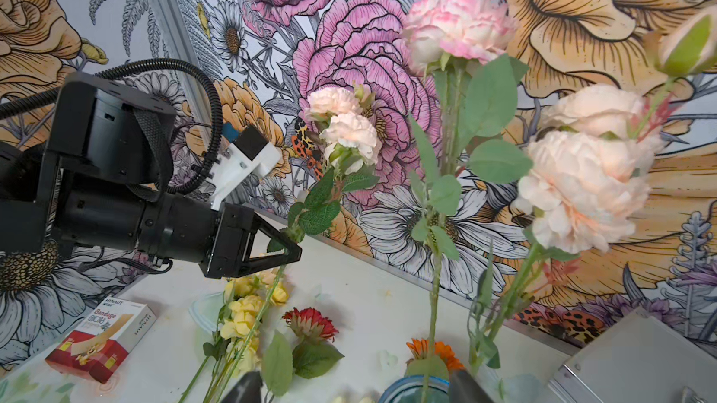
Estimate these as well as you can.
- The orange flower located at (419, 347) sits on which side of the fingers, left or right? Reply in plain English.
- The orange flower located at (419, 347)? right.
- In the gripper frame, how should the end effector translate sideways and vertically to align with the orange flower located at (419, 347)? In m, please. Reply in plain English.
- Go 0.102 metres right and 0.307 metres down.
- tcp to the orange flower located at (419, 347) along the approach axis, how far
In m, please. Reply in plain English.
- 0.277 metres in the pointing direction.
